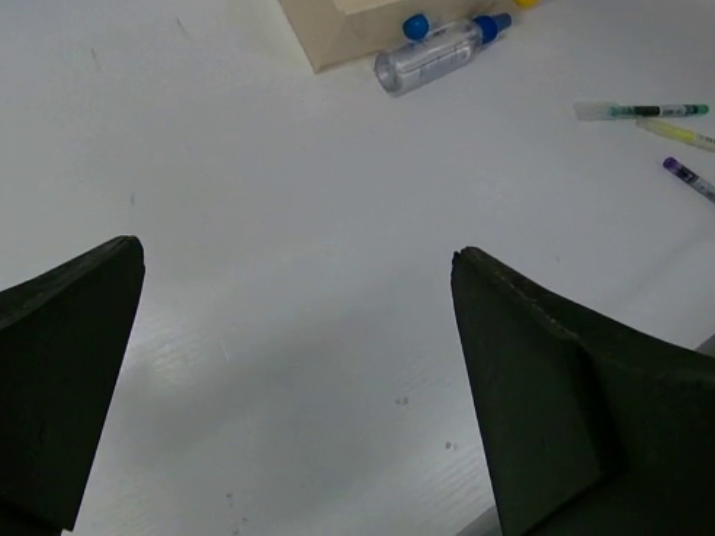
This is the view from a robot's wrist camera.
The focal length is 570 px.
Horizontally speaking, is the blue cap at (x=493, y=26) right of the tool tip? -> Yes.
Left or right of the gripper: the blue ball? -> Right.
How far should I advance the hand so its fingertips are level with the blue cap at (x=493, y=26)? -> 0.308 m.
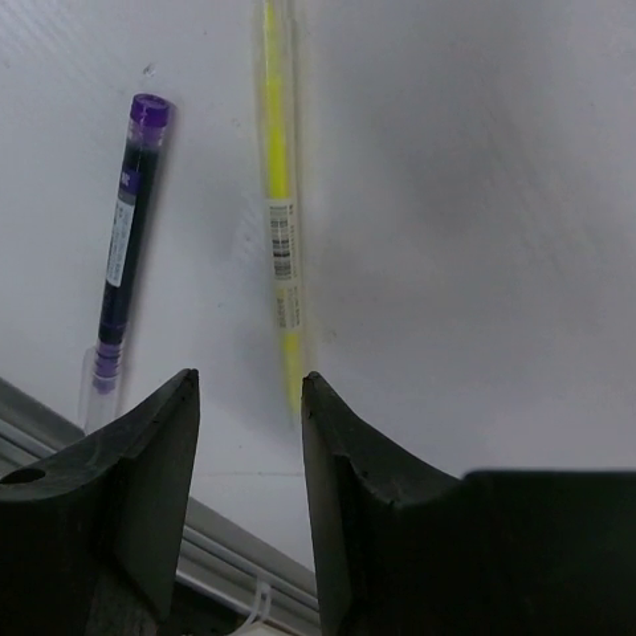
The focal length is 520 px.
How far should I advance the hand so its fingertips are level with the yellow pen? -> 0.045 m.
